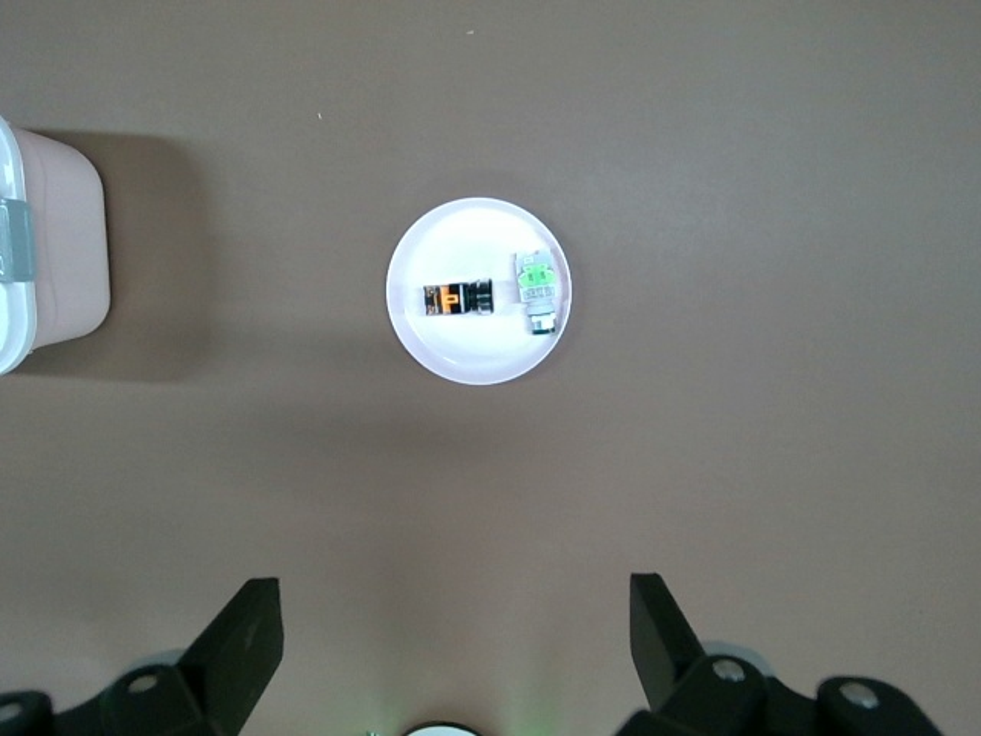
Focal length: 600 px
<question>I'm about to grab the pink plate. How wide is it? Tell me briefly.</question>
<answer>185mm or so.</answer>
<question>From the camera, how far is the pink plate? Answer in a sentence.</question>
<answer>I'd say 613mm.</answer>
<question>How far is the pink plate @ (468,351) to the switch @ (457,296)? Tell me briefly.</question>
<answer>Estimated: 66mm.</answer>
